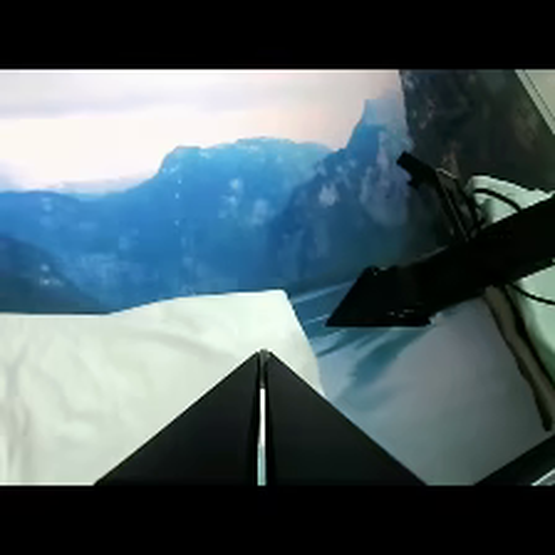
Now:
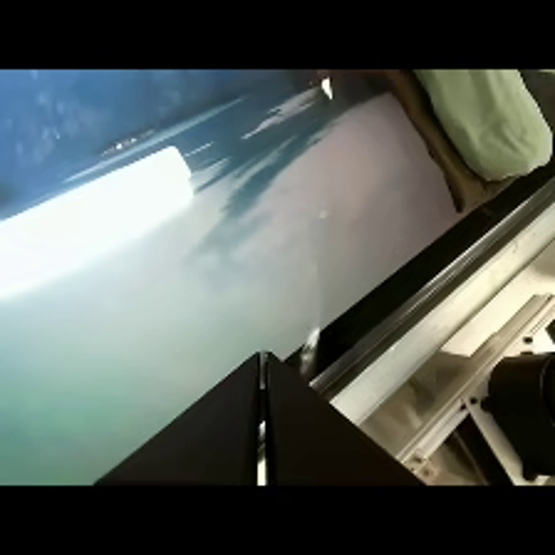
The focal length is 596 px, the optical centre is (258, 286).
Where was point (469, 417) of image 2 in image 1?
out of view
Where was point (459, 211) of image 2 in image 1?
[547, 430]
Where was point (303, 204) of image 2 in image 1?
[399, 398]
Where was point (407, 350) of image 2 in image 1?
out of view
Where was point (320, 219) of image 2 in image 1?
[414, 415]
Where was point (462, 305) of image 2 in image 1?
out of view
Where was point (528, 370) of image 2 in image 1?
out of view
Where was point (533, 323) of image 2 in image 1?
out of view
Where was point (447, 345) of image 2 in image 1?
out of view
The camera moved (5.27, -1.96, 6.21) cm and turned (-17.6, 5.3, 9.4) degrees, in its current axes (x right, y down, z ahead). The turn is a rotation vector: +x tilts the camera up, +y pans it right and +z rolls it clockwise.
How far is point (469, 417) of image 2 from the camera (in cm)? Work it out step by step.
Same point in image 1: out of view, so can't triangulate
Depth ≈ 68.5 cm
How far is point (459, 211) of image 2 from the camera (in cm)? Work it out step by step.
Same point in image 1: (547, 430)
Lens distortion: small
Without the rotation = (547, 430) rotated by (17.6, -5.3, -9.4) degrees = (482, 201)
Disparity in x = 482 - 459 = 23 px
Pixels from centre = 482 - 258 = 224 px
Depth = (focal length × move right - pixels from centre × move ahead) / disparity = (596 × 5.27 - 224 × 6.21) / 23 = (3140.92 - 1391.04) / 23 = 1749.88 / 23 = 76.1 cm
